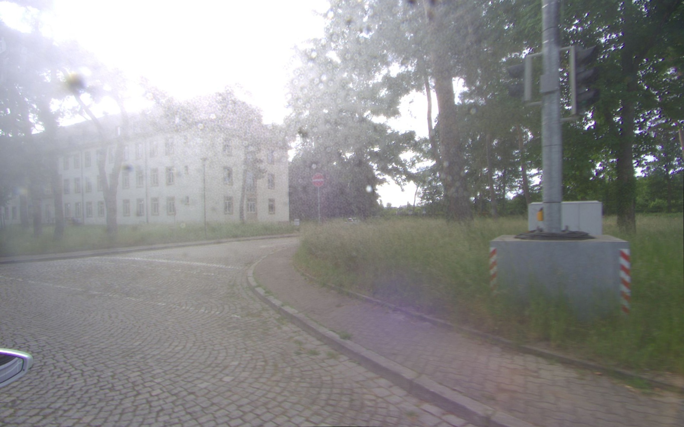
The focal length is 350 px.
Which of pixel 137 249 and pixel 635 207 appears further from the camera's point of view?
pixel 137 249

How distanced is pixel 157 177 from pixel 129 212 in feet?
23.7

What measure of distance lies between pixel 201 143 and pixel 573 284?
41577 mm

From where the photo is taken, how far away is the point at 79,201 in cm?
5213

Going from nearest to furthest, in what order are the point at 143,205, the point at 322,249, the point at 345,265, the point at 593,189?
the point at 345,265
the point at 322,249
the point at 593,189
the point at 143,205

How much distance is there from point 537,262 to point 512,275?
1.05 feet

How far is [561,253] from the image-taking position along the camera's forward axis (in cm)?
407

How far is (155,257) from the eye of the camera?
14188 millimetres

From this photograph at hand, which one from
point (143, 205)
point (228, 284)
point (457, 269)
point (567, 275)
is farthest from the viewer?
point (143, 205)

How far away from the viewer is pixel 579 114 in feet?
14.6

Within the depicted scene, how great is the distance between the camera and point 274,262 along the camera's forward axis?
1184 centimetres

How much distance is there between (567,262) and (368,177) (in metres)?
17.8

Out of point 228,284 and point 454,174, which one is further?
point 454,174

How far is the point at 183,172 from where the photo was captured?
41.3m

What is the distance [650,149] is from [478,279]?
15.5 m

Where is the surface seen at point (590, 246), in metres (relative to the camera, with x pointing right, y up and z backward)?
(2.79, -0.29, -3.94)

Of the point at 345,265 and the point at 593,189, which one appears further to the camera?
the point at 593,189

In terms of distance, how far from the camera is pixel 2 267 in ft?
37.4

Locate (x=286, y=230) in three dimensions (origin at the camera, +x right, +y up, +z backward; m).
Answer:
(-5.22, -0.96, -32.65)

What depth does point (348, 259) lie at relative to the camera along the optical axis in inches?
300

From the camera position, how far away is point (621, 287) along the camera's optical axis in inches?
149

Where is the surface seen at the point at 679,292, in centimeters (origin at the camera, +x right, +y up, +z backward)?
(424, -88, -441)

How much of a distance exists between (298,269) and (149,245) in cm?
1366
